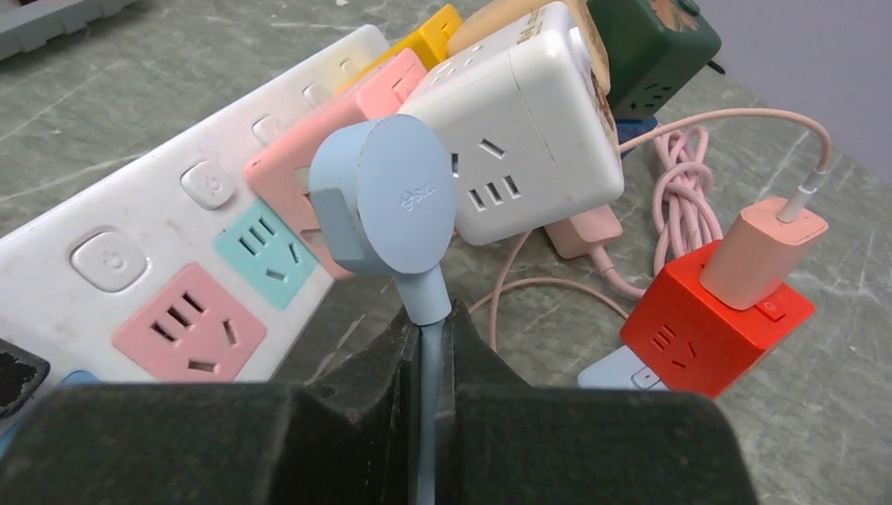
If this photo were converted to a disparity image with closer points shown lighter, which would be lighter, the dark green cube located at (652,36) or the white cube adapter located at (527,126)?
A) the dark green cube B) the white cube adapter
B

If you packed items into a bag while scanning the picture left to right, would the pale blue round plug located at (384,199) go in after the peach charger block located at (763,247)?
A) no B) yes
A

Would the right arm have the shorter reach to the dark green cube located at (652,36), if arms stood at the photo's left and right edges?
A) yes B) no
A

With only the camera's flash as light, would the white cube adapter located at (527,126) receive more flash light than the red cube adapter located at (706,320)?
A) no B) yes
B

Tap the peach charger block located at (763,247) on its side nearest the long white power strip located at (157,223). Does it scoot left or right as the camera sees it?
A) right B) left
A

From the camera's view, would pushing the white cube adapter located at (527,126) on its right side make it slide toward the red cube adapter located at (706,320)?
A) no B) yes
A

